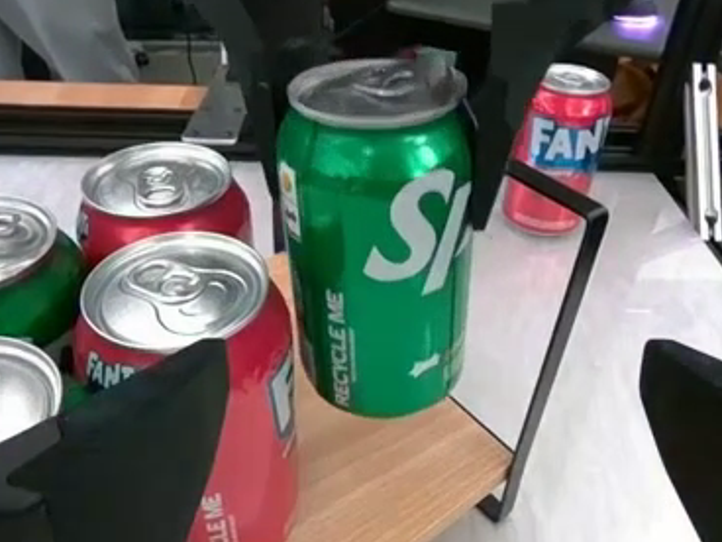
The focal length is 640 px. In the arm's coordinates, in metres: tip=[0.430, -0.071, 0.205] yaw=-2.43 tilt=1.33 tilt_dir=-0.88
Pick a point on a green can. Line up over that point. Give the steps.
Green can: pixel (375, 232)
Spot straight below the gripper: below the image
Offset right in the image ≈ -0.007 m
Offset up in the image ≈ 0.082 m
Image right, in the arm's axes = (cos(yaw), sin(yaw)) = (cos(-2.43), sin(-2.43)) = (-0.757, -0.653)
Image up, in the arm's axes = (-sin(yaw), cos(yaw)) = (0.653, -0.757)
Move = offset right * image right + offset up * image up = -0.007 * (-0.757, -0.653) + 0.082 * (0.653, -0.757) = (0.059, -0.058) m
Target = tip + move = (0.430, -0.071) + (0.059, -0.058) = (0.489, -0.129) m
Length of the move = sqrt(0.059^2 + (-0.058)^2) = 0.083 m
Already lined up (within 0.02 m)? 0.083 >= 0.02, so no
